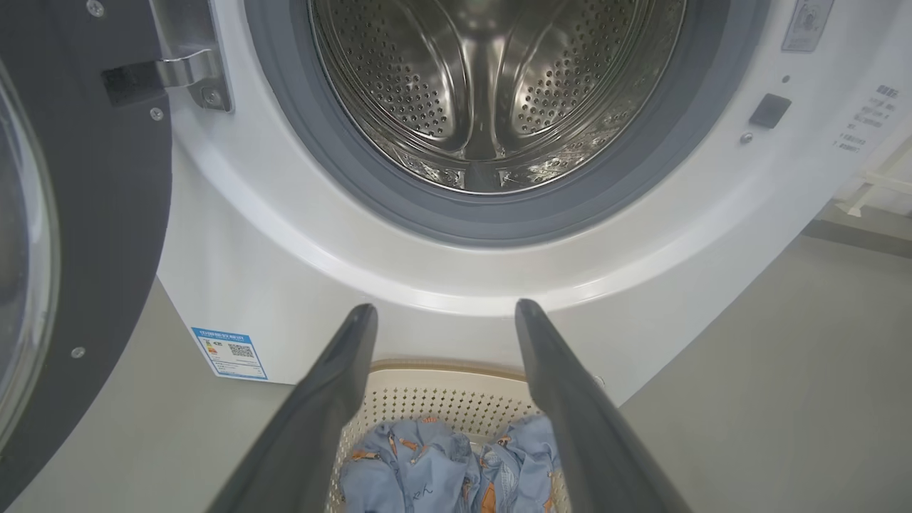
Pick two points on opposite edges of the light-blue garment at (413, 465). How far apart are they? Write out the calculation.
Real span ≈ 14.8 cm
Opposite edges: (343, 465), (478, 465)
Span in the image = 478 - 343 = 135 px
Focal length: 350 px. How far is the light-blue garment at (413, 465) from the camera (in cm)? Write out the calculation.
Distance = focal length * real span / span in the image = 350 * 14.8 / 135 = 38.4 cm
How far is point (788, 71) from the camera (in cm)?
22.1
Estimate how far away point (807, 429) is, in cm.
56.3
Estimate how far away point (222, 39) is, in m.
0.204
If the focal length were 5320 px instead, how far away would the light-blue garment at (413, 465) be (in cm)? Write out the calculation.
Distance = focal length * real span / span in the image = 5320 * 14.8 / 135 = 583.2 cm
